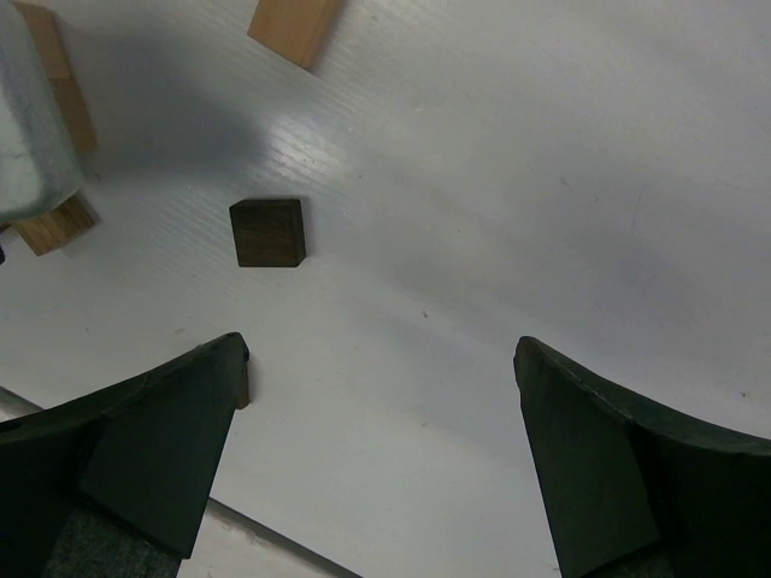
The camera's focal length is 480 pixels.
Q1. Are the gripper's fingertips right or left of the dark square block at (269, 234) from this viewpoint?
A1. right

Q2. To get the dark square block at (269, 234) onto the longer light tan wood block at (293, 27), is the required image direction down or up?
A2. up

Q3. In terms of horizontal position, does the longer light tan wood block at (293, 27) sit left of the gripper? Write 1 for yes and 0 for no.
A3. 1

